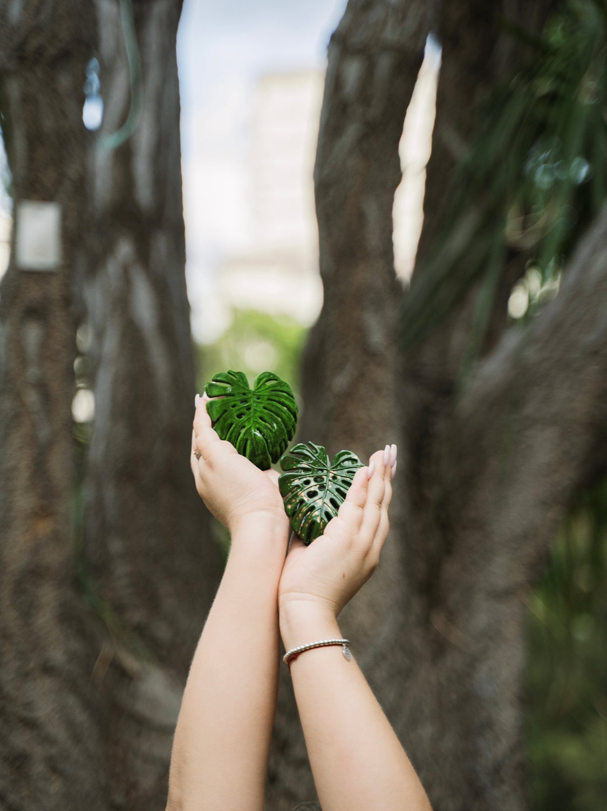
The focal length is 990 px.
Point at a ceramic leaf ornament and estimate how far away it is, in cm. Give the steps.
Pixel: (315, 486)
Edges: (302, 540), (325, 449)
Span in pixels = √((325 - 302)² + (540 - 449)²) = 94 px
True span ≈ 8.9 cm
Distance = focal length · true span / span in pixels = 990 · 8.9 / 94 = 93.7 cm
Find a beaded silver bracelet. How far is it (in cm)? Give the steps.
Pixel: (316, 645)
Edges: (282, 657), (349, 643)
Span in pixels = √((349 - 282)² + (657 - 643)²) = 68 px
True span ≈ 5.9 cm
Distance = focal length · true span / span in pixels = 990 · 5.9 / 68 = 85.9 cm
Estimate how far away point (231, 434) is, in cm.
97.2
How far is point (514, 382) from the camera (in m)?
1.282
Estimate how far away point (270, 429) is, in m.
0.974
